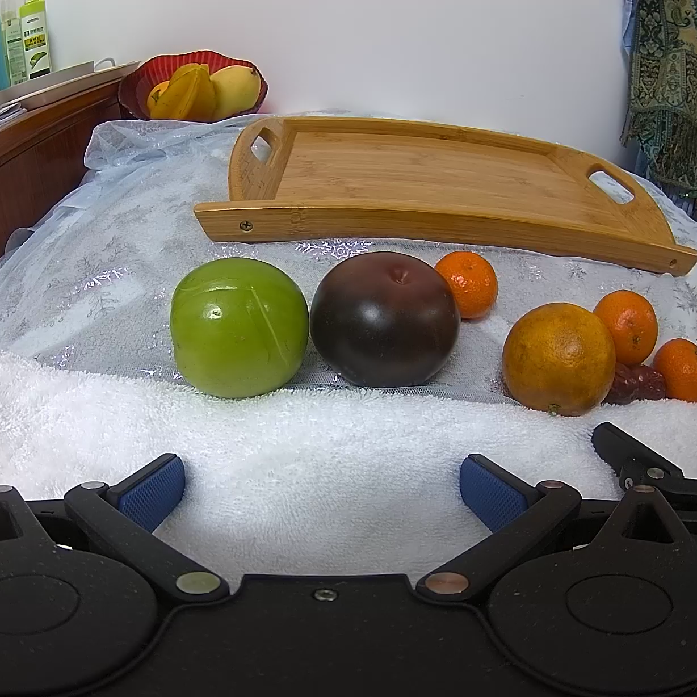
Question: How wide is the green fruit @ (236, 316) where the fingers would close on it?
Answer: 5.4 cm

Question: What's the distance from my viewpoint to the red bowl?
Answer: 51.4 cm

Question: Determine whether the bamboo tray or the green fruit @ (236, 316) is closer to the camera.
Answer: the green fruit

